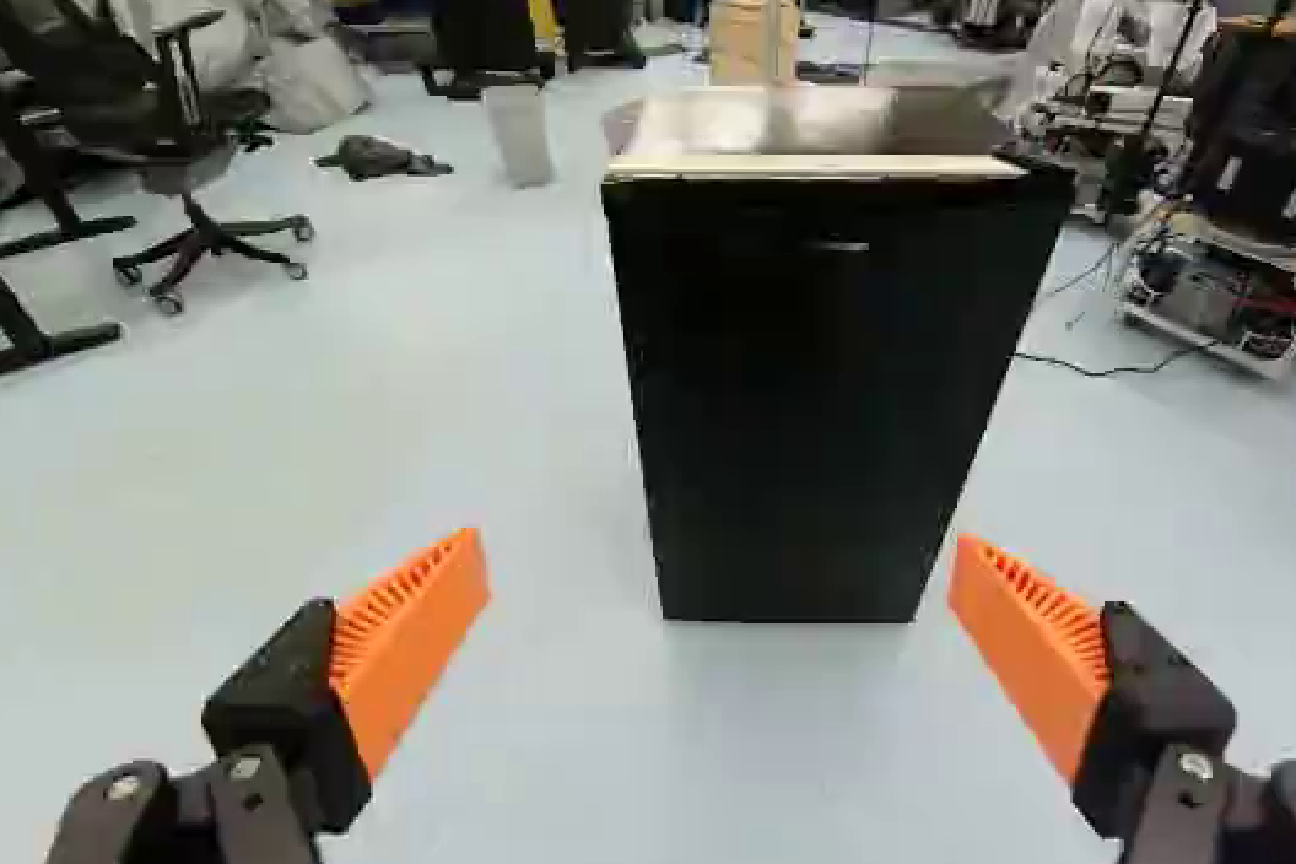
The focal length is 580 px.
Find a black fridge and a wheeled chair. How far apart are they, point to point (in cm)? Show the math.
Black fridge: pixel (813, 393), depth ≈ 71.7 cm
Wheeled chair: pixel (187, 133), depth ≈ 153.2 cm
Offset in the image plane ≈ 174.5 cm
Depth offset = 153.2 - 71.7 = 81.5 cm
Total distance = sqrt(offset in the image plane^2 + depth offset^2) = sqrt(174.5^2 + 81.5^2) = 192.6 cm
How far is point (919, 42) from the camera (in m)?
5.661
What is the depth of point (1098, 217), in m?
2.242
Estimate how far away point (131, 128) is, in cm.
152.2
